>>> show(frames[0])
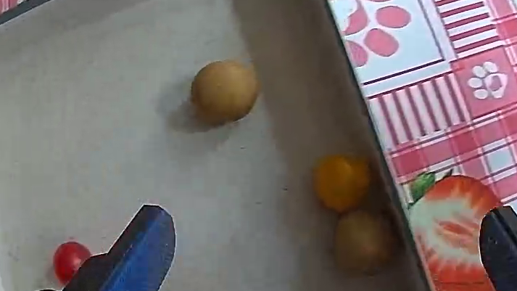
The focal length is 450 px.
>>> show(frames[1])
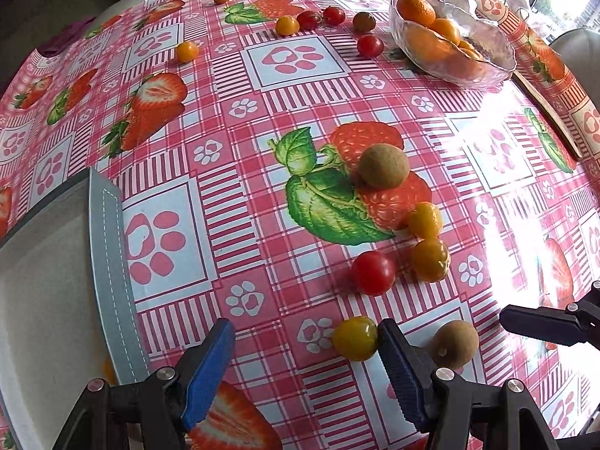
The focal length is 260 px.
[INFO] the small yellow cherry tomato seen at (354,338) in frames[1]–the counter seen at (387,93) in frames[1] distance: 16.8 cm
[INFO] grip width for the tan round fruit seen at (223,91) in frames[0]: 2.8 cm
